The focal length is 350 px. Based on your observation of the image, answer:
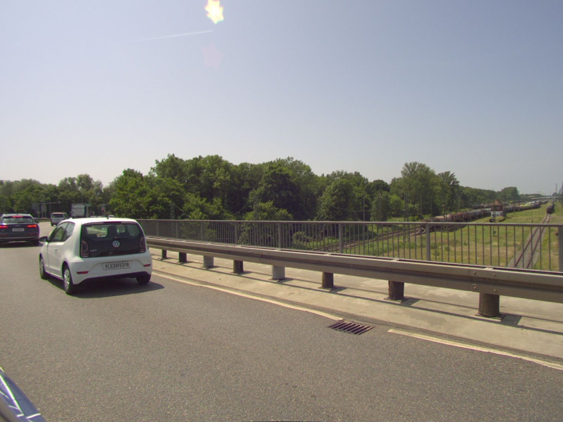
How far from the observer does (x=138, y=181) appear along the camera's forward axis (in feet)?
251

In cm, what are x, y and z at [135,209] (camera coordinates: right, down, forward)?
(-2893, -23, 6967)

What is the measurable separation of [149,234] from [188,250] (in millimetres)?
1914

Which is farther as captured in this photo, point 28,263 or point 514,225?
point 28,263

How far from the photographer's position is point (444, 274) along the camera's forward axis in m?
46.2

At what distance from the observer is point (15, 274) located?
9.32 m

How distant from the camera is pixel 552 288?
3731 centimetres

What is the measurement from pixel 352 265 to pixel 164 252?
50.7 metres

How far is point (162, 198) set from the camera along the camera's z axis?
73.8 m

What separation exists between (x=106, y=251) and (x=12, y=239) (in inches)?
571

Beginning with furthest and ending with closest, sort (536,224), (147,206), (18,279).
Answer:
(147,206), (18,279), (536,224)

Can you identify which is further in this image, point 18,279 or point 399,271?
point 399,271

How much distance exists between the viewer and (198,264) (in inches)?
384

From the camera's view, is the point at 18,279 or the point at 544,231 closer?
the point at 544,231

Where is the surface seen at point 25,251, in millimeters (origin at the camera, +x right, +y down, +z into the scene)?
(-11579, 1783, 15942)

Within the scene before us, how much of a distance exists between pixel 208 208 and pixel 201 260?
2789 inches

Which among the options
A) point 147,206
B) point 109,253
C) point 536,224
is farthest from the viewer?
point 147,206

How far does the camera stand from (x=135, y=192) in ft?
248

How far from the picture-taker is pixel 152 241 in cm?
655

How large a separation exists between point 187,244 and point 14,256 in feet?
31.4

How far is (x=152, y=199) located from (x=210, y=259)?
221 ft

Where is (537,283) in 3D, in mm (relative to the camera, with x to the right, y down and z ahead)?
(29703, 8232, 40653)

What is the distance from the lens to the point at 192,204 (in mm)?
77881
